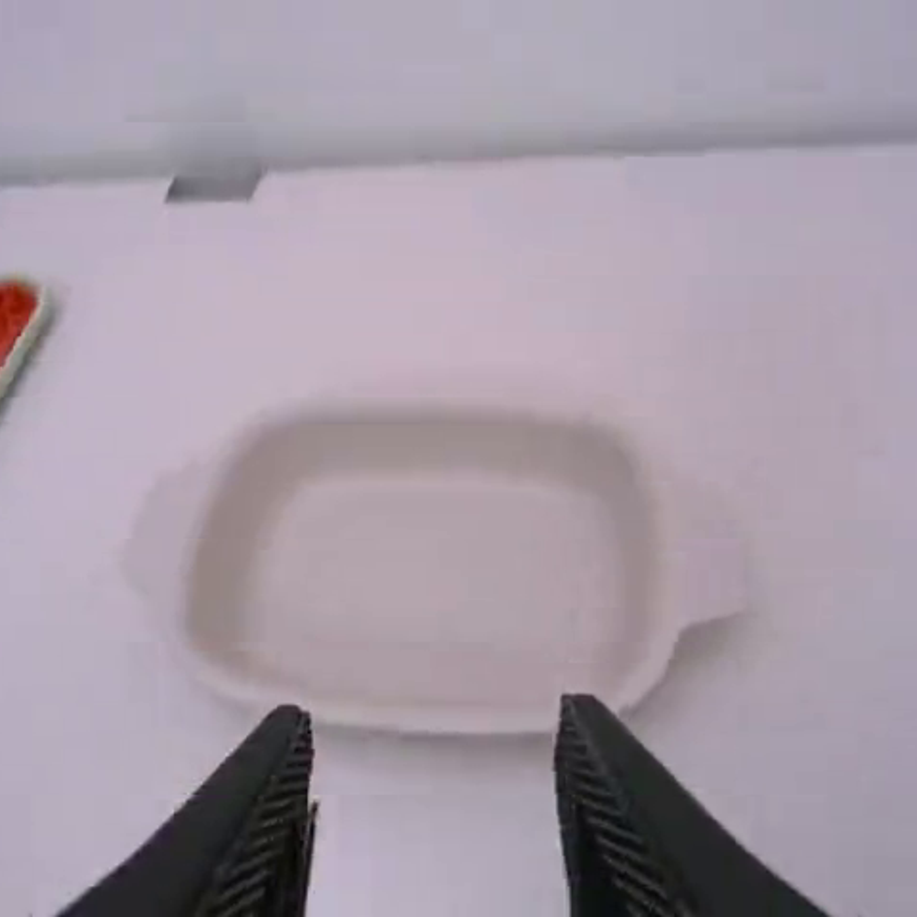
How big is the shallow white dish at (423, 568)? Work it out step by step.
Real span ≈ 22.0 cm
Edge pixels: (180, 559), (737, 580)
Apparent span = √((737 - 180)² + (580 - 559)²) = 557 px
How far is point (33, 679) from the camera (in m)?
0.317
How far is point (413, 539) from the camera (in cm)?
33.9
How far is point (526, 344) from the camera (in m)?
0.407
